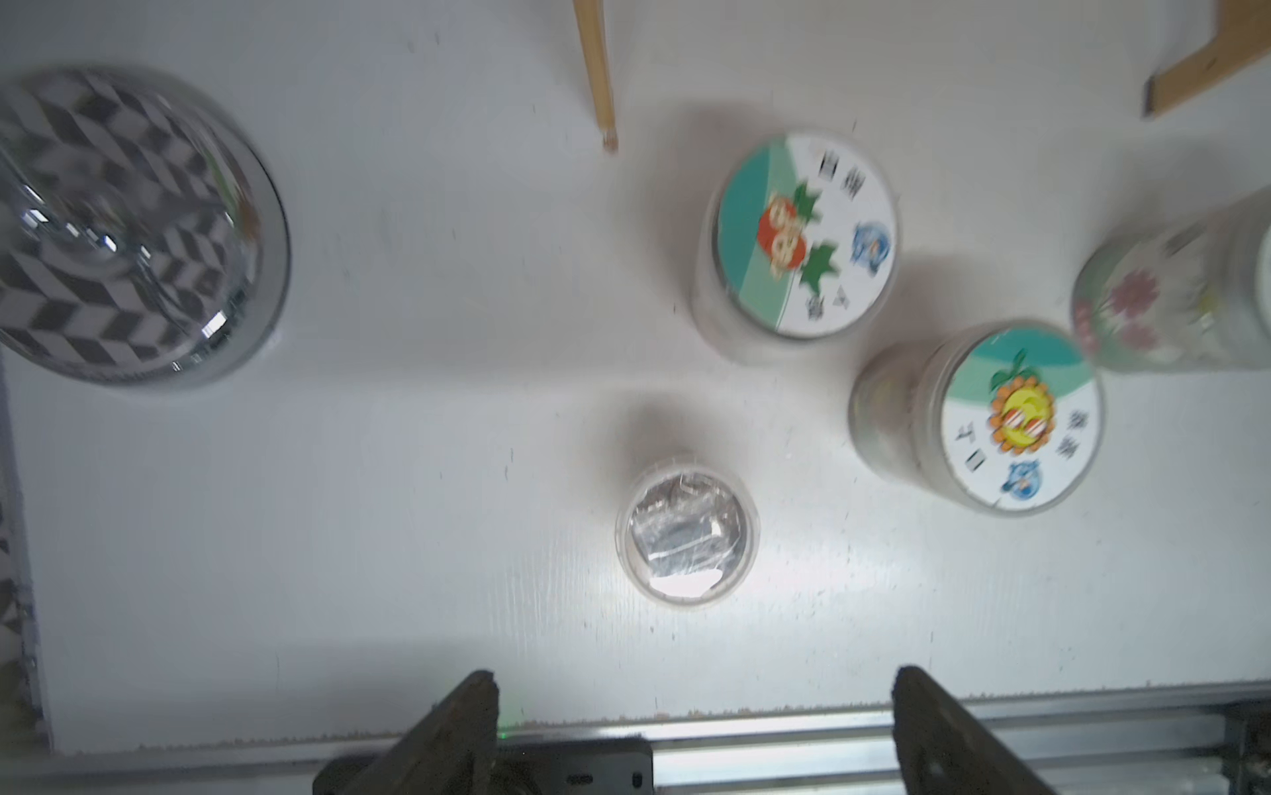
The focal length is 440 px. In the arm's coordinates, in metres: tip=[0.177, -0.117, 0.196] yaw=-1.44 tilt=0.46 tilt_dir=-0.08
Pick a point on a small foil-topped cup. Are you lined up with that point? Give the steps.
Small foil-topped cup: pixel (686, 532)
Where the gripper would land: (650, 533)
Offset right in the image ≈ 0.017 m
Offset up in the image ≈ 0.001 m
Image right, in the arm's axes = (cos(yaw), sin(yaw)) = (cos(-1.44), sin(-1.44)) = (0.130, -0.991)
Image up, in the arm's axes = (-sin(yaw), cos(yaw)) = (0.991, 0.130)
Move = offset right × image right + offset up × image up = 0.017 × (0.130, -0.991) + 0.001 × (0.991, 0.130) = (0.003, -0.017) m
New position = tip + move = (0.177, -0.117) + (0.003, -0.017) = (0.180, -0.134) m
Length of the move = √(0.003² + (-0.017)²) = 0.017 m
Lined up (within 0.02 m)? 0.017 < 0.02, so yes
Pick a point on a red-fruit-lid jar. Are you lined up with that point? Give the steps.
Red-fruit-lid jar: pixel (805, 236)
Where the gripper would land: (650, 533)
Offset right in the image ≈ 0.062 m
Offset up in the image ≈ 0.121 m
Image right, in the arm's axes = (cos(yaw), sin(yaw)) = (cos(-1.44), sin(-1.44)) = (0.130, -0.991)
Image up, in the arm's axes = (-sin(yaw), cos(yaw)) = (0.991, 0.130)
Move = offset right × image right + offset up × image up = 0.062 × (0.130, -0.991) + 0.121 × (0.991, 0.130) = (0.128, -0.046) m
New position = tip + move = (0.177, -0.117) + (0.128, -0.046) = (0.305, -0.163) m
Length of the move = √(0.128² + (-0.046)²) = 0.136 m
Lined up (within 0.02 m)? 0.136 ≥ 0.02, so no
